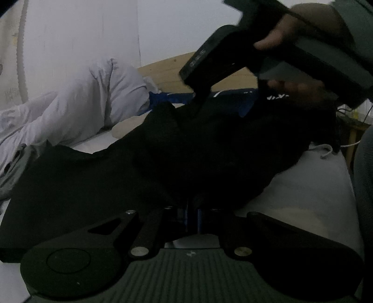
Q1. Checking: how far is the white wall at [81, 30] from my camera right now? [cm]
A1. 84.8 cm

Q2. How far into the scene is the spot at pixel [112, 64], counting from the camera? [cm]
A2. 74.7 cm

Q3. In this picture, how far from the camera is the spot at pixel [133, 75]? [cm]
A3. 81.5 cm

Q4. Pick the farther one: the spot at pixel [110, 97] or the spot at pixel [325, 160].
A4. the spot at pixel [110, 97]

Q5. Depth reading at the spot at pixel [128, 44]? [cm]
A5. 118.6 cm

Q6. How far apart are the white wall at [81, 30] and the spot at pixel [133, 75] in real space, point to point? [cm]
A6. 75.2 cm

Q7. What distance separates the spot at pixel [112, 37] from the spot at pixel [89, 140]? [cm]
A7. 102.0 cm

